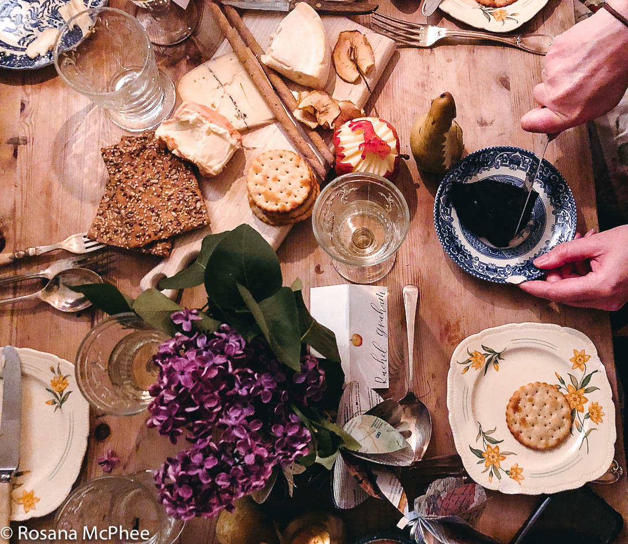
Operator: What's the distance to the silver spoon seen at (410, 400) from the camera position? Report lengths in metres.
Robot: Roughly 0.631 metres.
Operator: what is distance of the blue and white patterned plate seen at (534, 234) to the camera
Report lengths in metres.
Robot: It's roughly 0.654 metres from the lens.
Operator: How far is the white plate with yellow flower seen at (495, 388) from me, looking through this camera? Report lengths in metres.
Robot: I'd say 0.635 metres.
Operator: Estimate the distance between the camera and the surface at (417, 388). Report lengths in metres.
Robot: 0.644 metres, roughly.
